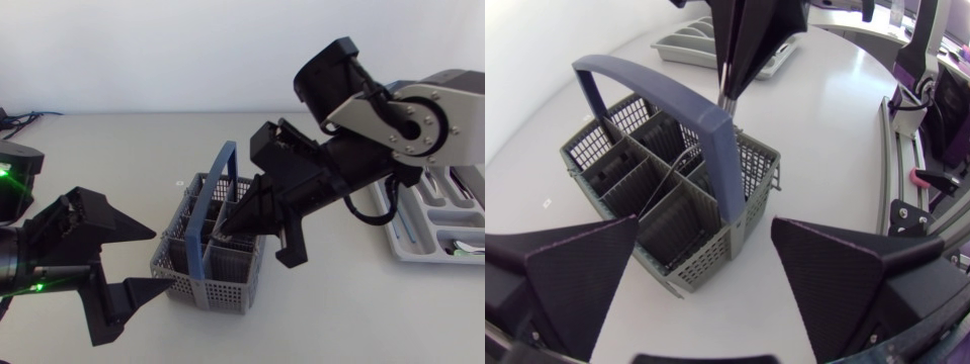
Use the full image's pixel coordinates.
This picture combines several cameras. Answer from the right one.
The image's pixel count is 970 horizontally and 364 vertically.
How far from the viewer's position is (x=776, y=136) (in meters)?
0.383

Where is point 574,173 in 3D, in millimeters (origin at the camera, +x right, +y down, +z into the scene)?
(-169, -7, 214)

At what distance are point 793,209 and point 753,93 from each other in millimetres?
271

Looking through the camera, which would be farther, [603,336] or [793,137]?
[793,137]

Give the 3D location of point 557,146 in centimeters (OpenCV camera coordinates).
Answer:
(-37.8, -7.4, 40.4)

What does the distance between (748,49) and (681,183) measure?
5.12 inches

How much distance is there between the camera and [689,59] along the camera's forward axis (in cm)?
52.5

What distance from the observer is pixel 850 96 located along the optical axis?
0.448m

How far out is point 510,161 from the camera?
0.391m

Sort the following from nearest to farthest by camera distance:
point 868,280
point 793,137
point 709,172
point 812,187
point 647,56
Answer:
point 868,280, point 709,172, point 812,187, point 793,137, point 647,56

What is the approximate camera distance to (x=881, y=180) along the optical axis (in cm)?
32.1

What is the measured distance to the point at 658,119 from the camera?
0.876 ft

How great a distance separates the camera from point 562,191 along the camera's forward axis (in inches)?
13.23

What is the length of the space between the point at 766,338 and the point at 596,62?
321 millimetres

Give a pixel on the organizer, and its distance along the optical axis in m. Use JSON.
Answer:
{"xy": [685, 41], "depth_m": 0.567}

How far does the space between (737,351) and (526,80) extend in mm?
816

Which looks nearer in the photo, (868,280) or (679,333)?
(868,280)

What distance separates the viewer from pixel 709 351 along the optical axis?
8.21 inches
